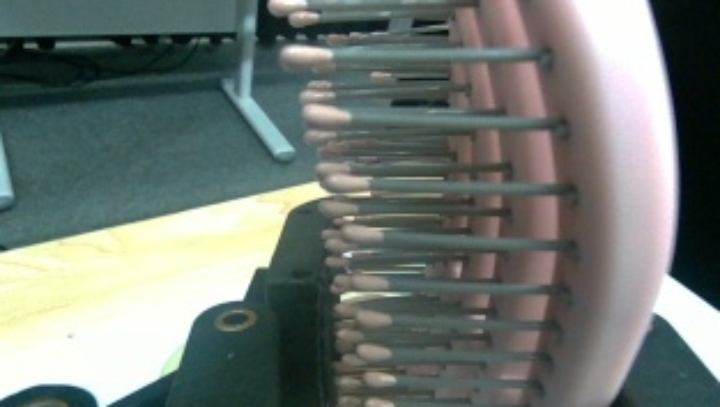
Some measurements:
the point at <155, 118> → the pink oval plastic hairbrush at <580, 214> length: 1.67 m
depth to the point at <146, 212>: 1.24 m
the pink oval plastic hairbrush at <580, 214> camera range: 0.05 m
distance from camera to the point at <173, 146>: 1.48 m
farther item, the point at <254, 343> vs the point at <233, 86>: the point at <233, 86>
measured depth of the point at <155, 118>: 1.56 m
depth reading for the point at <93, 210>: 1.21 m
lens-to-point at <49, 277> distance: 0.30 m
